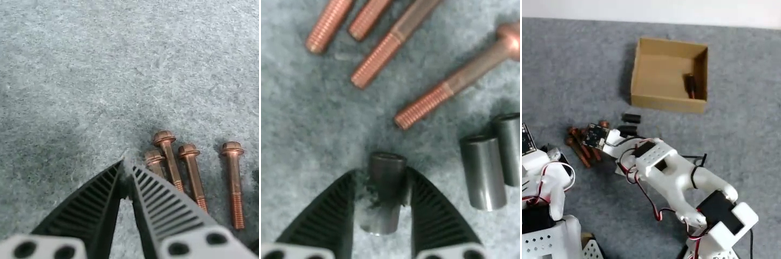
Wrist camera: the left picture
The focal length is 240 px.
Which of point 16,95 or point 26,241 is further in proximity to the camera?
point 16,95

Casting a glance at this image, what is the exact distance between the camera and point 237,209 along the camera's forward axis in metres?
0.200

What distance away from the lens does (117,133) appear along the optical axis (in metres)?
0.226

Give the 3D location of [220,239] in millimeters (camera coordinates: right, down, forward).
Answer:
(28, 33, 73)

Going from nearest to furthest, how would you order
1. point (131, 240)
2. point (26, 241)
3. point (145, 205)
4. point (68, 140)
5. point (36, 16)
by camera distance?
point (26, 241), point (145, 205), point (131, 240), point (68, 140), point (36, 16)

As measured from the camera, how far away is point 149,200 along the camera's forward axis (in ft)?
0.317

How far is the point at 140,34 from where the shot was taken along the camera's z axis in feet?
0.952

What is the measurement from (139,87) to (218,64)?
103 millimetres

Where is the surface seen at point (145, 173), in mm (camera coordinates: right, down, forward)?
(8, 21, 114)

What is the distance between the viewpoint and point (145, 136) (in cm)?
22.9

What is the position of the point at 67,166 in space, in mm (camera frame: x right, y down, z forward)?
(-52, 31, 207)

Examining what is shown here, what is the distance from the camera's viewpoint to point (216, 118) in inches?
9.70

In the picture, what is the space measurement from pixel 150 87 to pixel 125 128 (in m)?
0.056

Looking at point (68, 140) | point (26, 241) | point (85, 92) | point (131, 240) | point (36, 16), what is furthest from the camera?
point (36, 16)

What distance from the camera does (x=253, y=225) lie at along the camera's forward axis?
0.202 m

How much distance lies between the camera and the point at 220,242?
0.073 meters

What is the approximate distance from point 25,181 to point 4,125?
0.187 feet

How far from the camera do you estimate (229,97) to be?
0.261m

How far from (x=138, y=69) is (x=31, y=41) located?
0.117m

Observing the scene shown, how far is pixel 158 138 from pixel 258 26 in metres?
0.236

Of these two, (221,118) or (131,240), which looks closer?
(131,240)

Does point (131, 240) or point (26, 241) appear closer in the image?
point (26, 241)

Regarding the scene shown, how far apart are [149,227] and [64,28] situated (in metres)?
0.259
